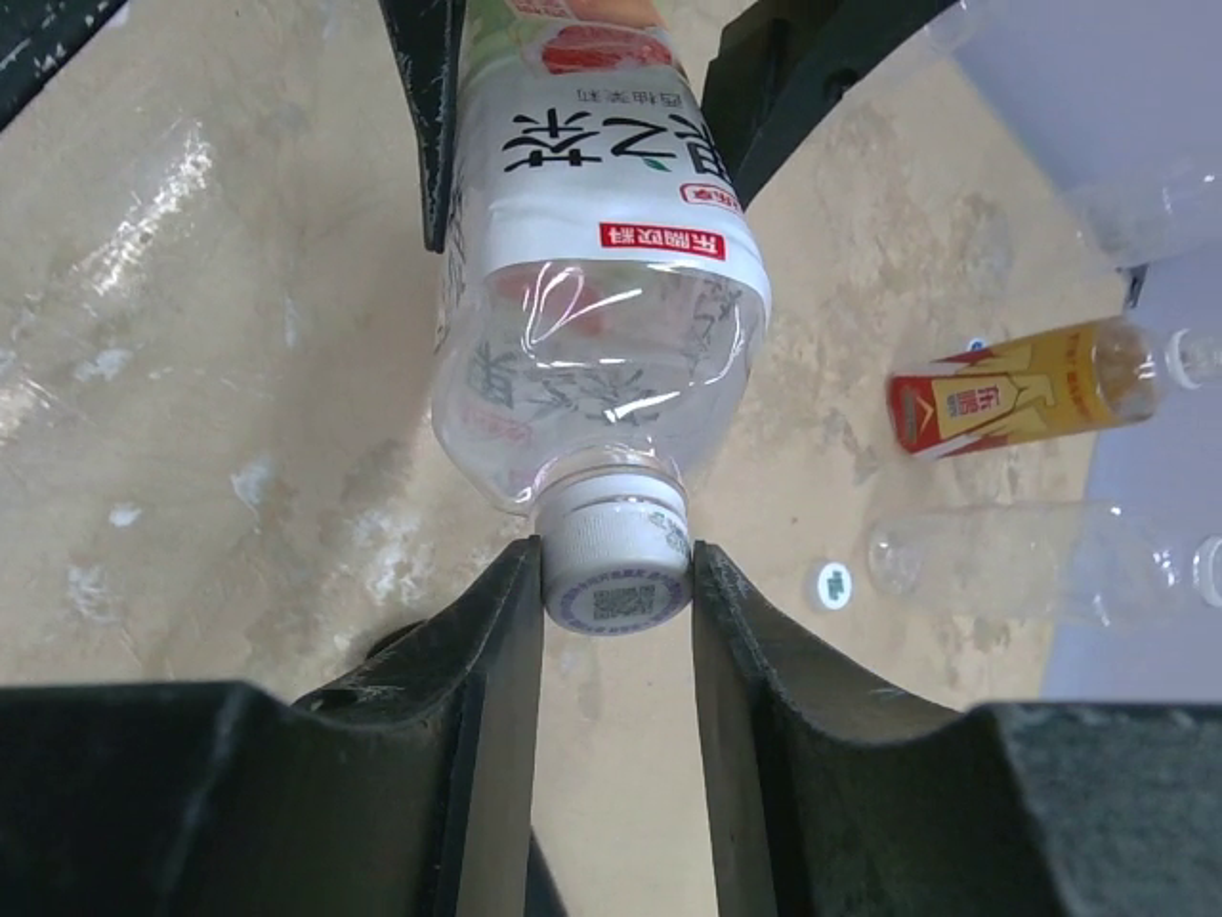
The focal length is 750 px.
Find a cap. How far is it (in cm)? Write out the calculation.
Pixel: (613, 530)
Endpoints: (543, 563), (689, 544)
Apparent size = √((689 - 543)² + (563 - 544)²) = 147 px
Actual size ≈ 2.8 cm
Distance from the camera = focal length × actual size / apparent size = 750 × 2.8 / 147 = 14.3 cm
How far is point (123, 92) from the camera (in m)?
0.299
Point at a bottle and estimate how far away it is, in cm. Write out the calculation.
Pixel: (608, 297)
Endpoints: (443, 303), (762, 330)
Apparent size = √((762 - 443)² + (330 - 303)²) = 320 px
Actual size ≈ 7.0 cm
Distance from the camera = focal length × actual size / apparent size = 750 × 7.0 / 320 = 16.4 cm
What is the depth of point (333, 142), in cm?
34.0
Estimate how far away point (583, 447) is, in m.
0.156
